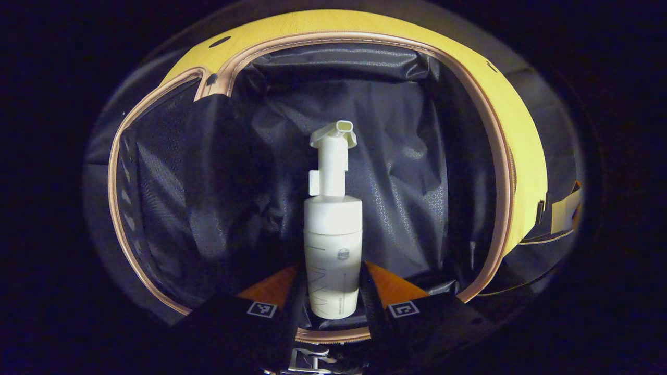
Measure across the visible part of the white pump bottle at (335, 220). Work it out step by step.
Actual size ~ 3.6 cm
Edges: (305, 220), (361, 220)
Size in the image = 361 - 305 = 56 px
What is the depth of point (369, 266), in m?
0.117
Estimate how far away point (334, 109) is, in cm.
15.6
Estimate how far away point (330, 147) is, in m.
0.111
